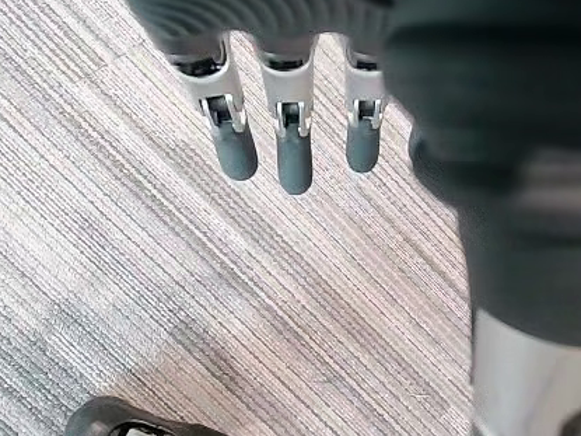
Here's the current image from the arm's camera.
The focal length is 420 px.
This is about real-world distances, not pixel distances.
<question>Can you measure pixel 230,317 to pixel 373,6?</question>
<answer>It's about 40.8 centimetres.</answer>
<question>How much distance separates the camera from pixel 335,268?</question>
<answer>Roughly 47.3 centimetres from the viewpoint.</answer>
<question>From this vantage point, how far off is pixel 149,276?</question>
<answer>Approximately 43.6 centimetres.</answer>
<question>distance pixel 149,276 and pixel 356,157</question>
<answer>Looks like 32.4 centimetres.</answer>
